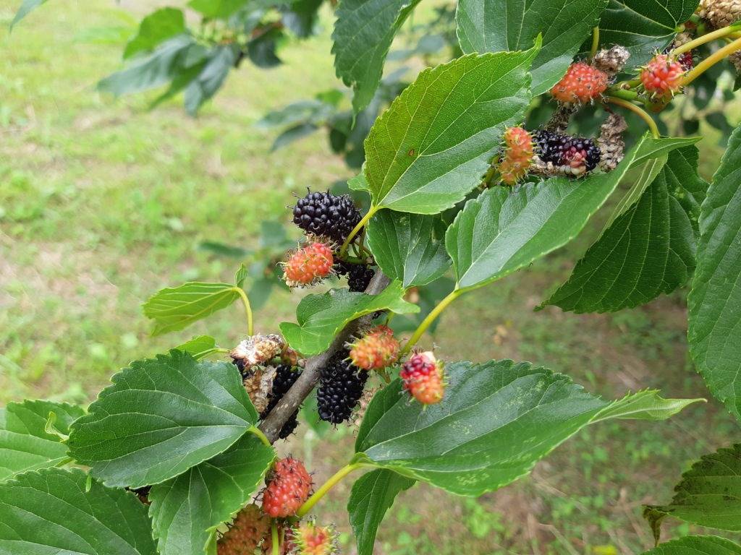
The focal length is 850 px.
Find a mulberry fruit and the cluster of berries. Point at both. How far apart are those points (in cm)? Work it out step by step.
Mulberry fruit: pixel (339, 389), depth ≈ 24.9 cm
Cluster of berries: pixel (325, 242), depth ≈ 26.0 cm
Gap in the image plane ≈ 4.3 cm
Depth gap = 26.0 − 24.9 = 1.1 cm
Straight-line distance = √(gap in the image plane² + depth gap²) = √(4.3² + 1.1²) = 4.4 cm
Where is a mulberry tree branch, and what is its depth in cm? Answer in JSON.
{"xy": [315, 368], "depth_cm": 24.9}
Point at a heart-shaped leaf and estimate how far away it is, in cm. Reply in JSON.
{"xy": [486, 425], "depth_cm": 22.7}
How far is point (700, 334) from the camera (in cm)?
24.0
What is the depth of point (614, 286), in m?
0.290
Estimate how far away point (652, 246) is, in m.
0.284
